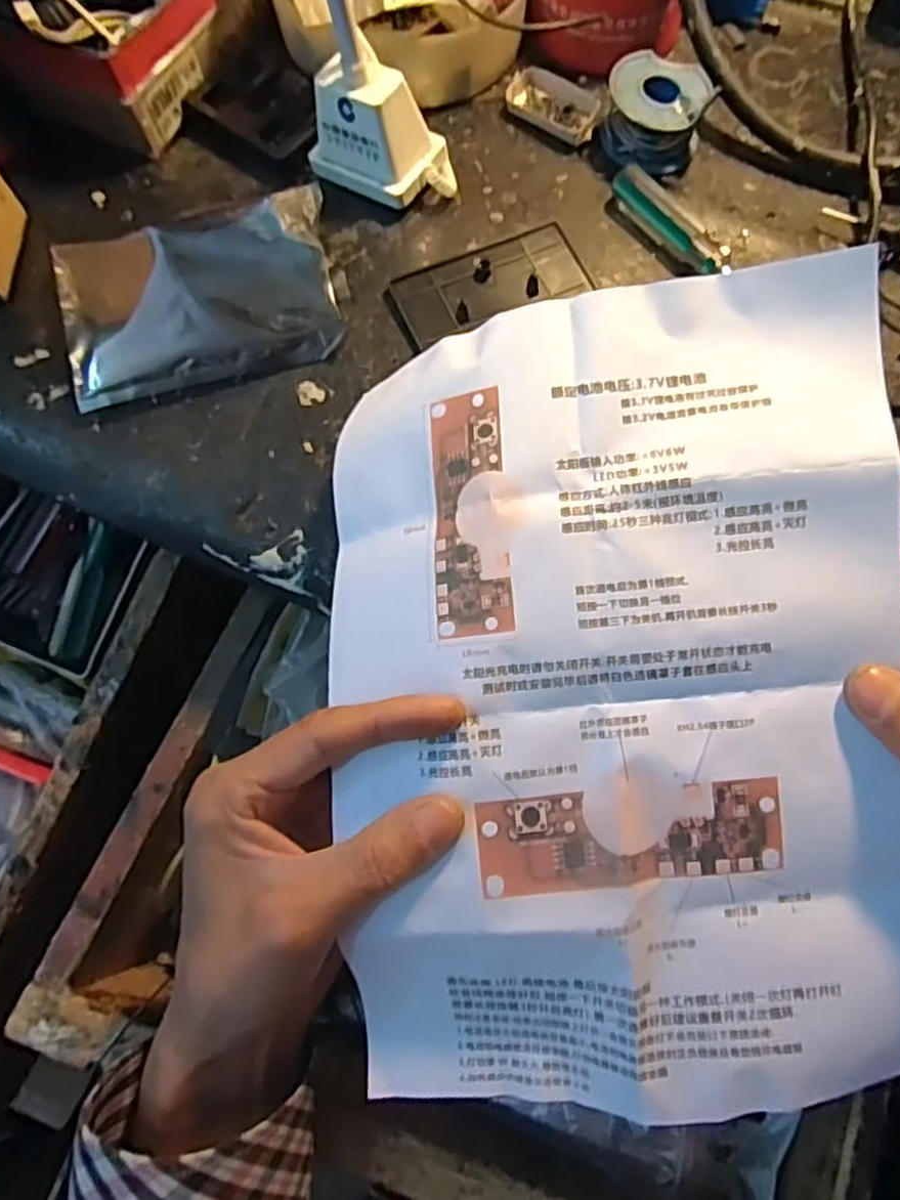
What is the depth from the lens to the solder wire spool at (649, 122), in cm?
36.7
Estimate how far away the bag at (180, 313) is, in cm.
33.2
